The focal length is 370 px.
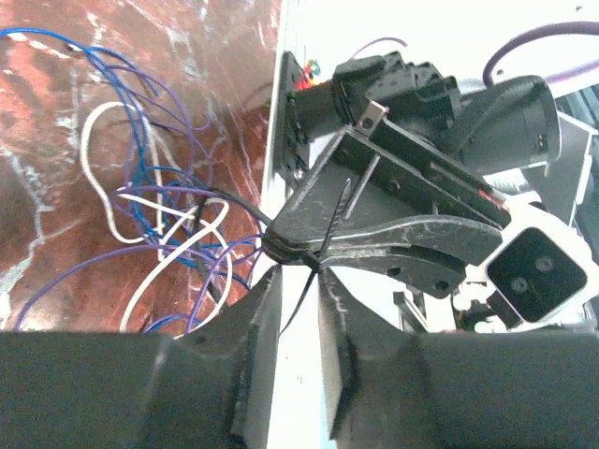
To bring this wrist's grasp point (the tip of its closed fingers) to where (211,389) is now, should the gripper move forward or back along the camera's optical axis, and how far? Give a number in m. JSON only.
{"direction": "back", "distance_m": 0.098}

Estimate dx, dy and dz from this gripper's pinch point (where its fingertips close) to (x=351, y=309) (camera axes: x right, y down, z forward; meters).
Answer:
(0.020, 0.004, -0.054)

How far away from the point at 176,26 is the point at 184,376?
0.313 metres

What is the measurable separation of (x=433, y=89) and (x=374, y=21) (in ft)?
1.526

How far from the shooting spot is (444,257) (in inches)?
7.33

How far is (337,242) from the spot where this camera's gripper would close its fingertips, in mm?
24

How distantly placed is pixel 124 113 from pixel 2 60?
0.065 metres

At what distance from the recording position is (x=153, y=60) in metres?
0.257

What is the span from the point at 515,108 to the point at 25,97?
279 millimetres

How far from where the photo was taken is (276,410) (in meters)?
0.304

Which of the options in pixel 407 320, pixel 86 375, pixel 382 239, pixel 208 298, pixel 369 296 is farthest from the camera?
pixel 407 320

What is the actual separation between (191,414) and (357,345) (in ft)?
0.105

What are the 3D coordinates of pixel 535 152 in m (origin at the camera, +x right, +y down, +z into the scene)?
(0.160, -0.050, 0.247)

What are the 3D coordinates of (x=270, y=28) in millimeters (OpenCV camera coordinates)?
(-38, -253, 466)

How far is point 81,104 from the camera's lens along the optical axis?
198 millimetres

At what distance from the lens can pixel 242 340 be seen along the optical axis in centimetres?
7.5

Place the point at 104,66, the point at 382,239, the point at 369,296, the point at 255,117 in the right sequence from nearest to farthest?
1. the point at 382,239
2. the point at 104,66
3. the point at 255,117
4. the point at 369,296

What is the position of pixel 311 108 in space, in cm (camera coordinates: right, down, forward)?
(1.2, -13.5, 42.1)

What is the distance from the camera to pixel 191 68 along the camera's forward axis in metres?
0.296

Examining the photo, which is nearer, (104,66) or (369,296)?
(104,66)

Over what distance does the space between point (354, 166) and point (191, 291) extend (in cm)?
14.2

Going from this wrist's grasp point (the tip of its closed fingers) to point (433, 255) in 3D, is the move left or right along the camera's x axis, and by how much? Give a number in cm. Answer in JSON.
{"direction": "right", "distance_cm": 7.3}

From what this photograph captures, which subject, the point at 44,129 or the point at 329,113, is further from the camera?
the point at 329,113

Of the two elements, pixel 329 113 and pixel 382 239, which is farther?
pixel 329 113

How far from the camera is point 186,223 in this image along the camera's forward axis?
254 mm

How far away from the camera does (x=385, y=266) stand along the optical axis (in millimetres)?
175

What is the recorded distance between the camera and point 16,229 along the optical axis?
158mm
